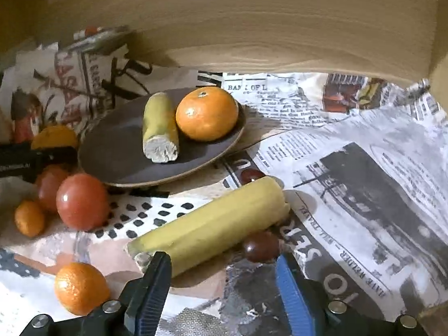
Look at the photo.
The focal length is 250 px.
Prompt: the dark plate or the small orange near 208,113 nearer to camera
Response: The small orange

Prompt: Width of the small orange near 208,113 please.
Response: 60 mm

